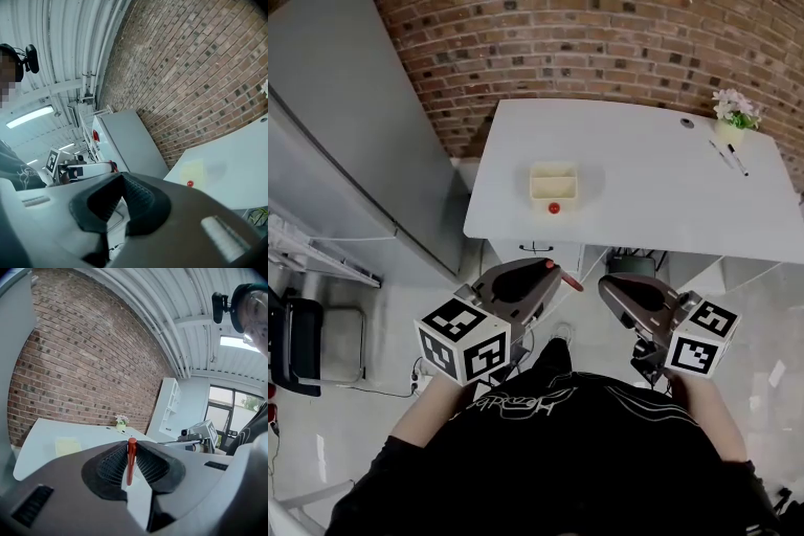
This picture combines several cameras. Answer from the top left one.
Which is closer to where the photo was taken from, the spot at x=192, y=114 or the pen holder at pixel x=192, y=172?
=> The nearer one is the pen holder at pixel x=192, y=172.
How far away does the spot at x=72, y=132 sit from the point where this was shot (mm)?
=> 3093mm.
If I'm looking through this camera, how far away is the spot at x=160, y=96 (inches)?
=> Approximately 32.7in.
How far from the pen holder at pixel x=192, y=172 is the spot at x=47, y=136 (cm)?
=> About 401.4cm, straight-line.
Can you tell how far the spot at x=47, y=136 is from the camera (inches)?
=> 84.9in or so.
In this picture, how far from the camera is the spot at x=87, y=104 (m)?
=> 1.913m from the camera.
